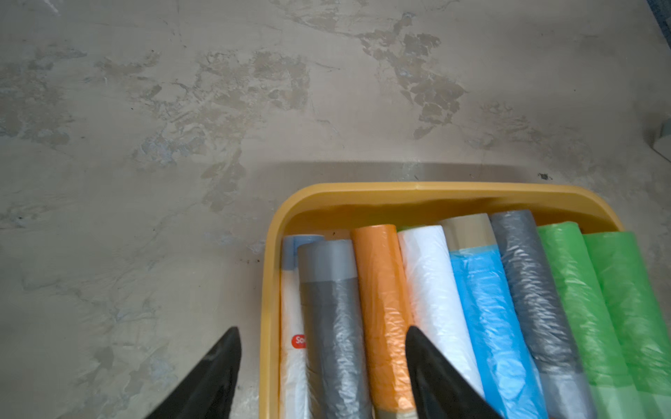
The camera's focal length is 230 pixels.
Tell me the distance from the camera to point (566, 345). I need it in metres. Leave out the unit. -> 0.182
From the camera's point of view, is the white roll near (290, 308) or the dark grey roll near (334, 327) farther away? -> white roll
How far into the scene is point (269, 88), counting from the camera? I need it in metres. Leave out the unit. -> 0.302
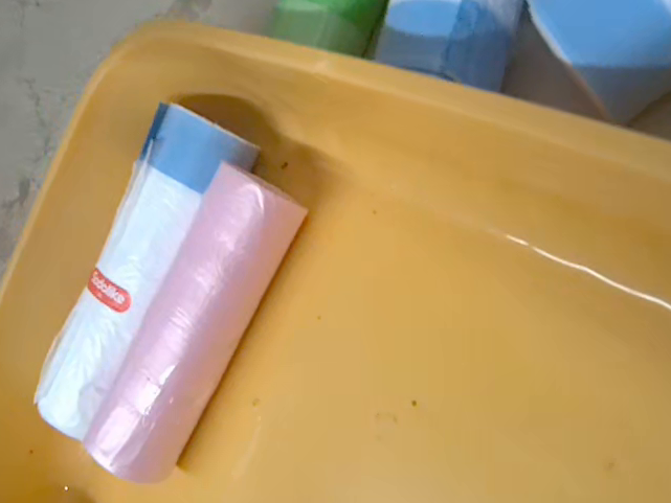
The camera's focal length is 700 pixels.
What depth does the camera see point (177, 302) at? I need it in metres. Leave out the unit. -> 0.290
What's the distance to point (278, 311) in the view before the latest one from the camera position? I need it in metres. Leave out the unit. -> 0.199
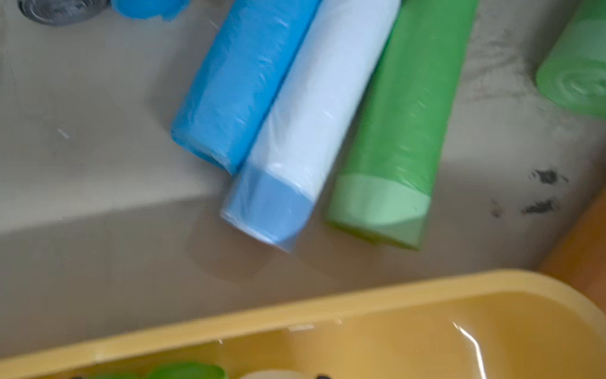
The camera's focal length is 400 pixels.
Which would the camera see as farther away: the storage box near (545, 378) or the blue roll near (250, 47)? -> storage box
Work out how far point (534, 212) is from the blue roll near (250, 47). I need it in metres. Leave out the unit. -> 0.198
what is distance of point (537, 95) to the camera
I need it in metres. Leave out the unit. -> 0.292
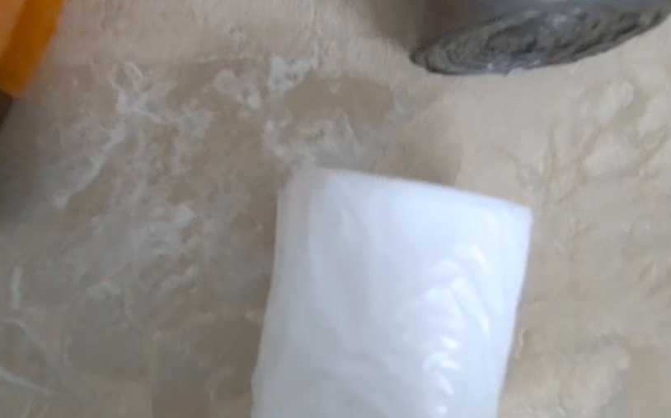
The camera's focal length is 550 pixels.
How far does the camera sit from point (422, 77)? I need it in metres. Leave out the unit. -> 0.115
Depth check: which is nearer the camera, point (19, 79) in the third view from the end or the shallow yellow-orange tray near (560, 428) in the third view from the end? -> shallow yellow-orange tray near (560, 428) in the third view from the end
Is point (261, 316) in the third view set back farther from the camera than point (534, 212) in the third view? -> No.
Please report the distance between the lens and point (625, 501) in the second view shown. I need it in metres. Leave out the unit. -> 0.221
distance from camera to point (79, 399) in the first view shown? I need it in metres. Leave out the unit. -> 0.207
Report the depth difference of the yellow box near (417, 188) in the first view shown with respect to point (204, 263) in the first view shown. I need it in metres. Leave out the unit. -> -0.032
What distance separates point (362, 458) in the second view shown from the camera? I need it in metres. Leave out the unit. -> 0.271
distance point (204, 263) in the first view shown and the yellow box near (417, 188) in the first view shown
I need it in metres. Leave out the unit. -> 0.222
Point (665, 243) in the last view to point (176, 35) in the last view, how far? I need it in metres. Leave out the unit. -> 0.112
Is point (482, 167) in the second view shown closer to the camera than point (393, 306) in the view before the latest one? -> No.
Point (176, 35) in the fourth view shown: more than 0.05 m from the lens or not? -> Yes.
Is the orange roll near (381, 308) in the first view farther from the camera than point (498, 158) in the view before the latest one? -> No.
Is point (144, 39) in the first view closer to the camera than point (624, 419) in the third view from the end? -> No.
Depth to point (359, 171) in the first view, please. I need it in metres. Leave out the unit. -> 0.291
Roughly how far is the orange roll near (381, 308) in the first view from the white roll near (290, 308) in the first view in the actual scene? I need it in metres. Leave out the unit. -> 0.078
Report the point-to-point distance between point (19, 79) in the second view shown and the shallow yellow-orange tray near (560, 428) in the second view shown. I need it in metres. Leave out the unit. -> 0.447
